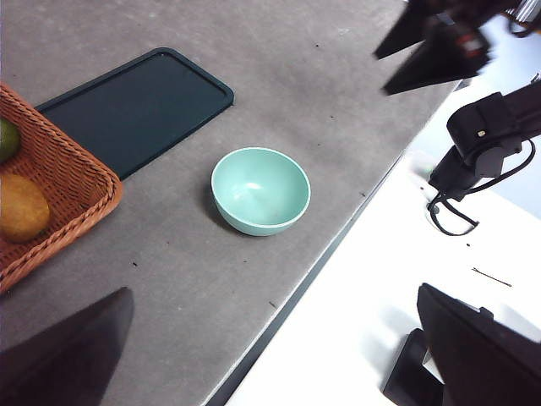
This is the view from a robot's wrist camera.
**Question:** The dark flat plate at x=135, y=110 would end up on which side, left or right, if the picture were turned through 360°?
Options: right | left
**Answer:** left

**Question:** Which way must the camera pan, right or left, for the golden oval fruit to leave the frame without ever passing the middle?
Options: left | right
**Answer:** right

